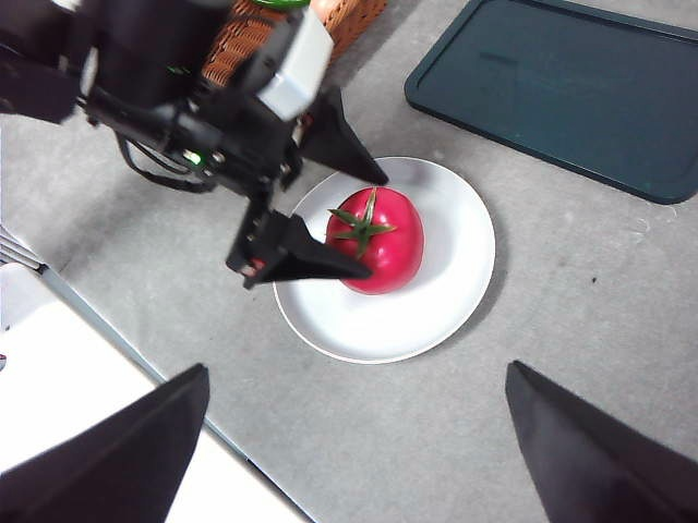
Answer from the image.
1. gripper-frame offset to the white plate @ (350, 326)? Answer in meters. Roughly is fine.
left by 0.01; down by 0.12; forward by 0.24
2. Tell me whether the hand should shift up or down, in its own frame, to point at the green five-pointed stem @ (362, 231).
down
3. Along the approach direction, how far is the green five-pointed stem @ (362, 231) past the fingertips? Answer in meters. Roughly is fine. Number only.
0.23
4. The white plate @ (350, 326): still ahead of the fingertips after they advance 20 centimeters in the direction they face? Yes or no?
Yes
